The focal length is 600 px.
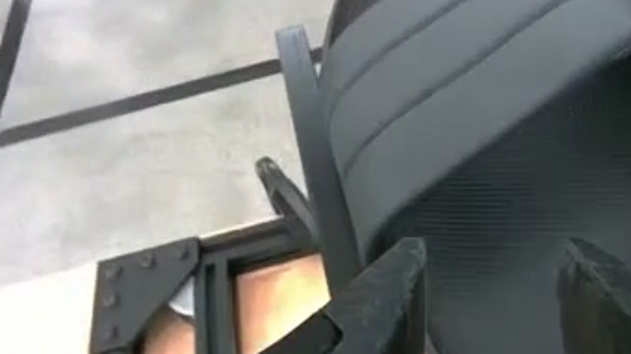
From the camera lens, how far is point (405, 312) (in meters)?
0.080

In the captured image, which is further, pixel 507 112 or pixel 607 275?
pixel 507 112

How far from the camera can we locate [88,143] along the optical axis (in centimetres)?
174.8

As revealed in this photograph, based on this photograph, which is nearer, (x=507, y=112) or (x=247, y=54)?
(x=507, y=112)

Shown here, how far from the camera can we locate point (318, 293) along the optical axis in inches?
13.97

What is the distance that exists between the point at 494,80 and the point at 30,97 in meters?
1.997

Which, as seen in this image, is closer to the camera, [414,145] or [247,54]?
[414,145]

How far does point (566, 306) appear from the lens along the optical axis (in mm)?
91

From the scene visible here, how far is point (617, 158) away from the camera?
154 mm

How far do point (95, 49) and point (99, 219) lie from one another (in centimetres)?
68.8

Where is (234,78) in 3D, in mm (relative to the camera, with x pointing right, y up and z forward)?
(-223, 284, 1788)

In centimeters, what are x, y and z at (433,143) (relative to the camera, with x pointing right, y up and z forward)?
(2.8, 0.8, 13.9)

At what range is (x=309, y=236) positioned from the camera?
1.203 feet

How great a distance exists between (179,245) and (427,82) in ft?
0.847

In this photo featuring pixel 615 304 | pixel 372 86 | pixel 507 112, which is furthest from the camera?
pixel 372 86

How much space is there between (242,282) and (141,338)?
0.061 meters

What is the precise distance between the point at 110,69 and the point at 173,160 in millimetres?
470

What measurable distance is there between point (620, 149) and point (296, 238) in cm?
23.9

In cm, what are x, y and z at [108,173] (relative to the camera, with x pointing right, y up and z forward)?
(-52.1, 1.1, 166.1)

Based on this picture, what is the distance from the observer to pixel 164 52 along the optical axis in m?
1.925

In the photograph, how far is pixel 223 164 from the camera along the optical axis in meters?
1.592

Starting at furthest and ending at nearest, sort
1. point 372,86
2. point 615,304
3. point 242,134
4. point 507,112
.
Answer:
point 242,134 → point 372,86 → point 507,112 → point 615,304

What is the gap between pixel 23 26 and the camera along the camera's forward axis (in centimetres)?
217.1
